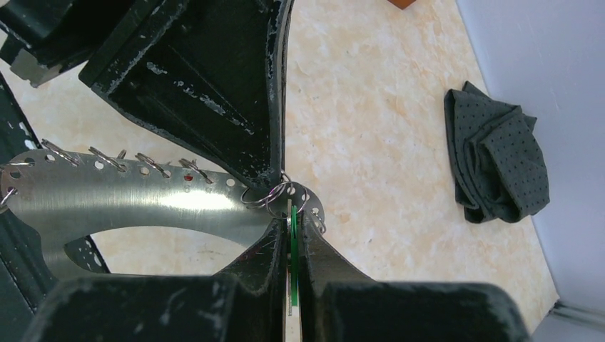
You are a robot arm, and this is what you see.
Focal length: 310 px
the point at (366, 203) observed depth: 18.2 inches
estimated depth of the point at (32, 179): 5.4 inches
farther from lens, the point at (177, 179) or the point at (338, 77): The point at (338, 77)
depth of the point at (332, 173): 17.3 inches
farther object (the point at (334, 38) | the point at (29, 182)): The point at (334, 38)
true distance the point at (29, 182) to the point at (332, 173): 13.6 inches
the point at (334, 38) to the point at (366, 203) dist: 9.9 inches
